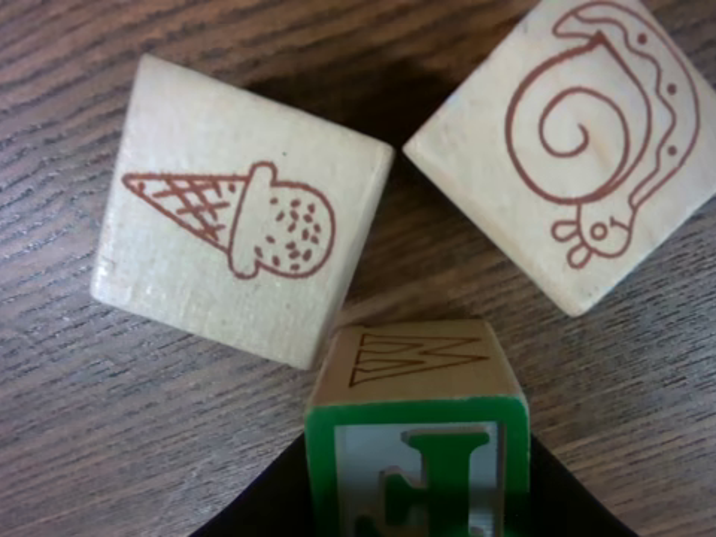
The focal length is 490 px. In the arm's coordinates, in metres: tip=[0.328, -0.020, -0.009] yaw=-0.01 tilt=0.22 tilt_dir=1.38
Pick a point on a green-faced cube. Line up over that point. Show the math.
Green-faced cube: at (418, 416)
Where the gripper would land: (417, 436)
Gap right in the picture: about 0.000 m
Gap up in the picture: about 0.022 m
Picture right, in the arm's axes = (cos(yaw), sin(yaw)) = (cos(-0.01), sin(-0.01)) = (1.000, -0.010)
Picture up, in the arm's axes = (-sin(yaw), cos(yaw)) = (0.010, 1.000)
Move = gap right * picture right + gap up * picture up = 0.000 * (1.000, -0.010) + 0.022 * (0.010, 1.000) = (0.000, 0.022) m
New position = tip + move = (0.328, -0.020) + (0.000, 0.022) = (0.328, 0.002) m
Length of the move = sqrt(0.000^2 + 0.022^2) = 0.022 m
Lined up before the move (within 0.02 m)? 0.022 >= 0.02, so no
